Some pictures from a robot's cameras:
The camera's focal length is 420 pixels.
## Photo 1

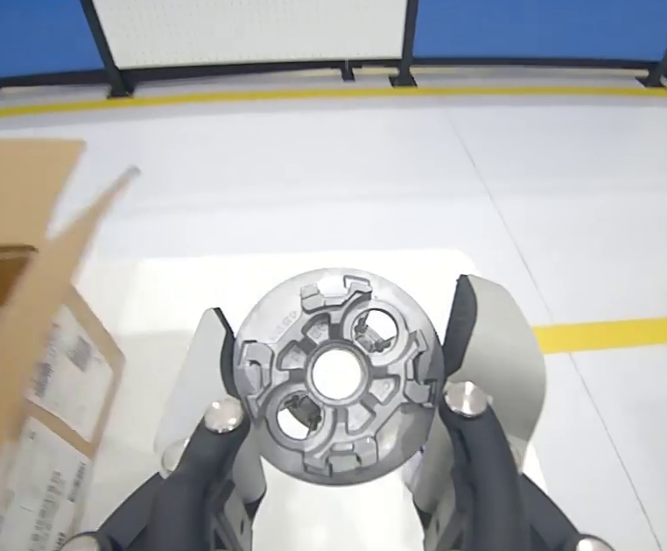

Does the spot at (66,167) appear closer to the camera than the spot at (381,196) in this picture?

yes

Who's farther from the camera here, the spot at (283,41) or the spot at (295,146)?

spot at (283,41)

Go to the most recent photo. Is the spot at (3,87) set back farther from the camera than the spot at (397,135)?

yes

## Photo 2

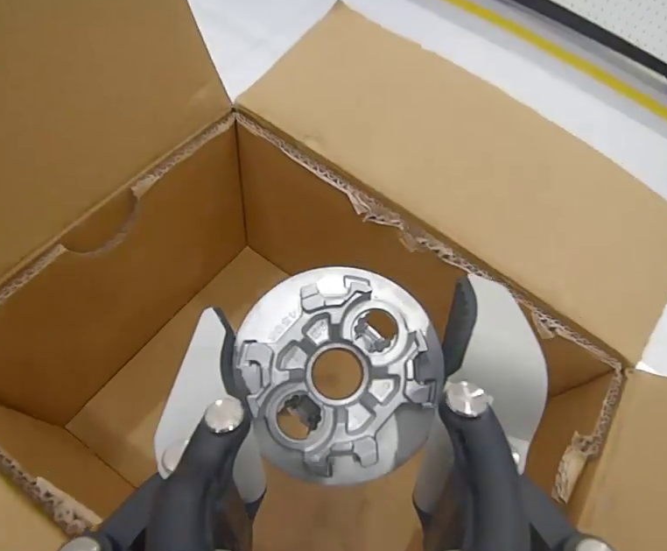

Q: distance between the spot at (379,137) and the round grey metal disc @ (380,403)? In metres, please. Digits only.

0.22

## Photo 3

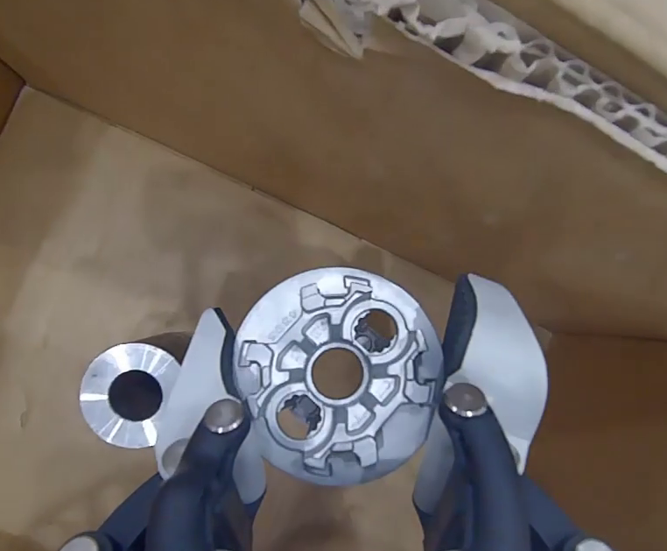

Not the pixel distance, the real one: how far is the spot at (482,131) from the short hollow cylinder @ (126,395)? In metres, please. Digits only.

0.14

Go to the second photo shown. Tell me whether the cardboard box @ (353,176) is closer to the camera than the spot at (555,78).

yes

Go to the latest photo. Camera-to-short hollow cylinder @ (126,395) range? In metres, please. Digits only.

0.15

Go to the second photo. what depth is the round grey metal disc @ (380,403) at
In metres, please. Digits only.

0.11

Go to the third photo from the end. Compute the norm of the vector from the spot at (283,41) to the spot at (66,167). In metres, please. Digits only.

2.14

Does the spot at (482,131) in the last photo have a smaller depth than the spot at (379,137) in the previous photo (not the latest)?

yes

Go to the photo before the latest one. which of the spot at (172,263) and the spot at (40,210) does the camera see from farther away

spot at (172,263)

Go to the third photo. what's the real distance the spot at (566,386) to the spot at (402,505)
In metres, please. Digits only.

0.10

